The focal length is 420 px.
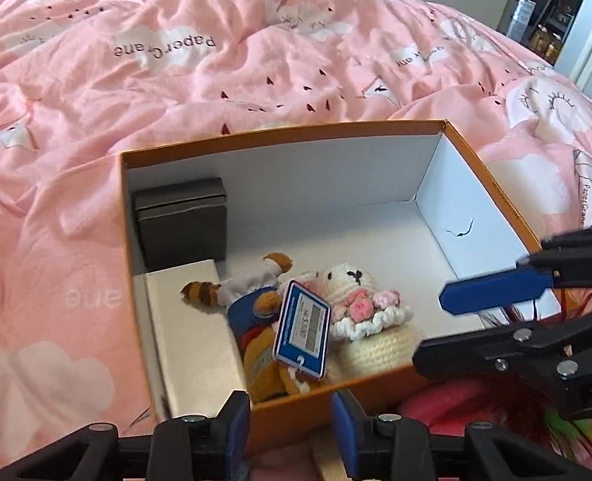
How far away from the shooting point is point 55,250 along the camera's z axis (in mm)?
333

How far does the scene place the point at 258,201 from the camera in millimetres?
399

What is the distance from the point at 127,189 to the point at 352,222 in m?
0.23

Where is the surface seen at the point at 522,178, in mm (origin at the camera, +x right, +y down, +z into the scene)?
(239, -73, 403)

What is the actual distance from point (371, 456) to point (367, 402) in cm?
16.4

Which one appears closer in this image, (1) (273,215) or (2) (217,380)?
(2) (217,380)

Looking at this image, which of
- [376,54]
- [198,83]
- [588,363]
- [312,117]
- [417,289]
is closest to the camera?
[588,363]

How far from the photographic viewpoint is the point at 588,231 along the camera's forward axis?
186 millimetres

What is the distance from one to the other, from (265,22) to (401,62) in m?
0.28

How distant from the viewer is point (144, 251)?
34.5 cm

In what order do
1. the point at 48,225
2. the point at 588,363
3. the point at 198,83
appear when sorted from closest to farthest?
1. the point at 588,363
2. the point at 48,225
3. the point at 198,83

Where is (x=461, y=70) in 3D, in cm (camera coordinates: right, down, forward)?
(33.5, -36.0, 78.0)

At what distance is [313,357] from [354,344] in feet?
0.11

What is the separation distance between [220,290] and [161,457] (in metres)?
0.24

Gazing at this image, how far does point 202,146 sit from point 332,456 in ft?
0.83

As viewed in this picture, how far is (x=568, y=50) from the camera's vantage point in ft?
9.00

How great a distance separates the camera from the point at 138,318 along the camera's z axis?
0.23 meters

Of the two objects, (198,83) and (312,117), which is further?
(198,83)

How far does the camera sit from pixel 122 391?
27.7 centimetres

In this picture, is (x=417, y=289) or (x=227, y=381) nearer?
(x=227, y=381)

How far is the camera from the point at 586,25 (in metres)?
2.48

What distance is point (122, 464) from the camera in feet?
0.28

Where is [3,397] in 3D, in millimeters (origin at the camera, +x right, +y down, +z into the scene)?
(-211, 104, 234)
